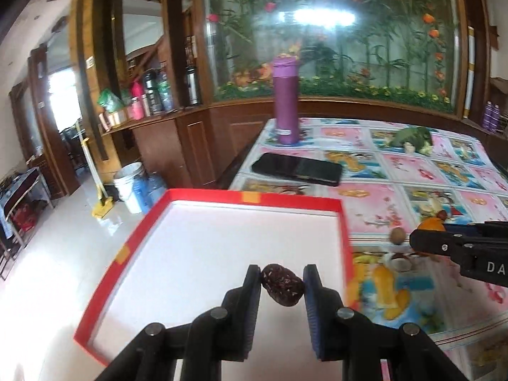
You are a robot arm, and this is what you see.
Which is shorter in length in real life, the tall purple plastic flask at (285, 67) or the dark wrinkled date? The dark wrinkled date
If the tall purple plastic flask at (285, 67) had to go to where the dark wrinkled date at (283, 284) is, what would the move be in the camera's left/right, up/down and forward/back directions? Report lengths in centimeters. Left by 0.8 centimetres, down by 37.1 centimetres, back by 30.4 centimetres
